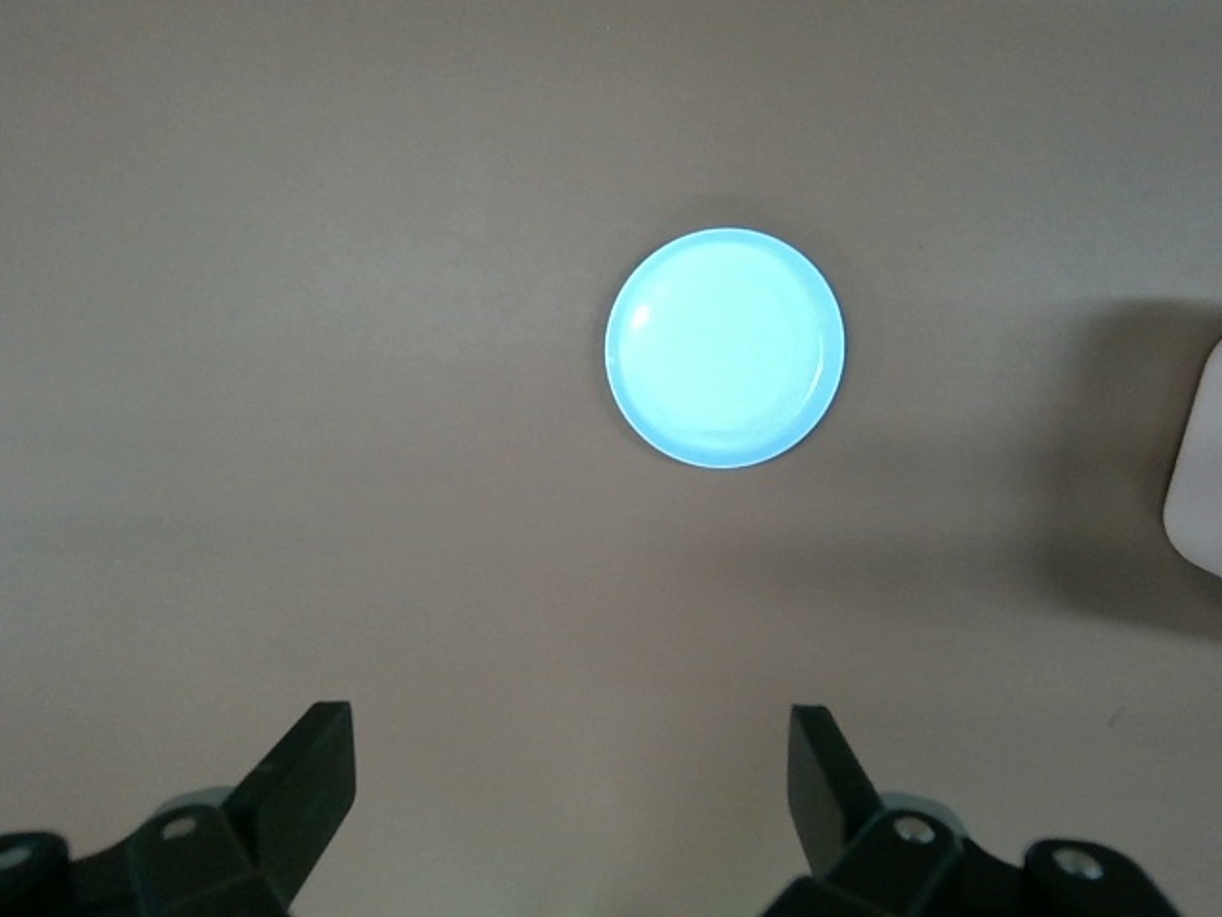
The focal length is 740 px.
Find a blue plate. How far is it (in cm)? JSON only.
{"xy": [728, 325], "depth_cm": 58.4}
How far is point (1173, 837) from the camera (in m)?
0.620
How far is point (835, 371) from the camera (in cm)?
57.5
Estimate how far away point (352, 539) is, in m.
0.647
